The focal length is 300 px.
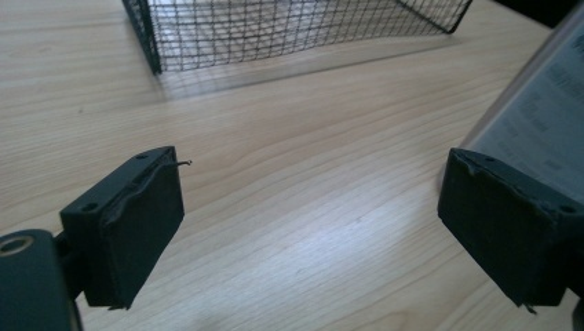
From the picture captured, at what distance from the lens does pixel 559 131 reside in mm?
135

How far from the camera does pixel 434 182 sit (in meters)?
0.222

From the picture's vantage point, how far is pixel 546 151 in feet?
0.464

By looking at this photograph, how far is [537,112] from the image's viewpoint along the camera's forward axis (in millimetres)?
142

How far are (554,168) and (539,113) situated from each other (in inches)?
1.06

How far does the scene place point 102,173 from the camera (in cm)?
19.4

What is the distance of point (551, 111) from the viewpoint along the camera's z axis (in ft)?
0.449

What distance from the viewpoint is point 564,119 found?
0.133 metres

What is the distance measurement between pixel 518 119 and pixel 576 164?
33 millimetres

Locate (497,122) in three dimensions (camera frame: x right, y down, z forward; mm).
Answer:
(113, -24, 163)

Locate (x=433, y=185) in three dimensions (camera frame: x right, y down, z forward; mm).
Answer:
(104, 15, 221)

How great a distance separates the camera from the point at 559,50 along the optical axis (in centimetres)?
13.2

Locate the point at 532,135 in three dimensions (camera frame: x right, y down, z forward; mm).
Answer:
(118, -15, 146)

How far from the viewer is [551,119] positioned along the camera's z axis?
137 mm

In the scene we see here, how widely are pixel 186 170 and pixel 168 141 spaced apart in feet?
0.102

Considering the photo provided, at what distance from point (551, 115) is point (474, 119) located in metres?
0.155
